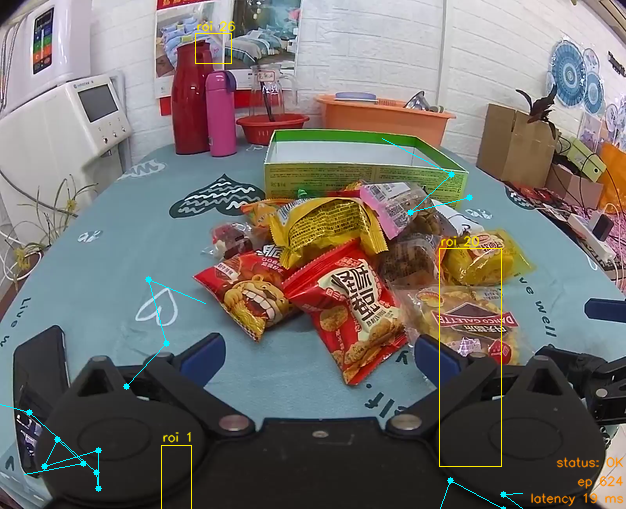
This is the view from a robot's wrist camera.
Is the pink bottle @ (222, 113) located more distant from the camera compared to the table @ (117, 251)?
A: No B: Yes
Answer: B: Yes
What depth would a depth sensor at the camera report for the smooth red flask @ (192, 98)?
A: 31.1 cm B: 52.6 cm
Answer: B: 52.6 cm
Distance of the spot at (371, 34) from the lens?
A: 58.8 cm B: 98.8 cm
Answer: A: 58.8 cm
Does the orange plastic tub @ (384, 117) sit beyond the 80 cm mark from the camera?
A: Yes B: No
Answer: B: No
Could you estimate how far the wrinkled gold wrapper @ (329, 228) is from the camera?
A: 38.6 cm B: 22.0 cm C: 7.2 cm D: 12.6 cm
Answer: B: 22.0 cm
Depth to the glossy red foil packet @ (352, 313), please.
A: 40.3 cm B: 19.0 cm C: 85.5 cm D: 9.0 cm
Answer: B: 19.0 cm
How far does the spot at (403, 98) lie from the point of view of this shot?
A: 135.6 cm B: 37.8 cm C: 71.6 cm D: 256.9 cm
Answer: C: 71.6 cm
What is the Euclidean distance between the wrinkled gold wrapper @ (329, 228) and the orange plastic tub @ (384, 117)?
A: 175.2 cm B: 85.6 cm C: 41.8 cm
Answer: C: 41.8 cm
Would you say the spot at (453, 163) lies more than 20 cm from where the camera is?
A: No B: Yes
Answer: B: Yes
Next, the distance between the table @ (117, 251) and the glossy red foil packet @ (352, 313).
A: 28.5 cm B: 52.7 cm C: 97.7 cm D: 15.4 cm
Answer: A: 28.5 cm
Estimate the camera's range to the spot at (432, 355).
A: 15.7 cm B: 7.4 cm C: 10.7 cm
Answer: C: 10.7 cm
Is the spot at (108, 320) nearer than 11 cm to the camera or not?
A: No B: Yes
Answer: A: No
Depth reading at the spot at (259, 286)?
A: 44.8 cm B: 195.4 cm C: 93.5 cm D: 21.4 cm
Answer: D: 21.4 cm
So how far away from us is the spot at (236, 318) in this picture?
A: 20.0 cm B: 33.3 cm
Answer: A: 20.0 cm
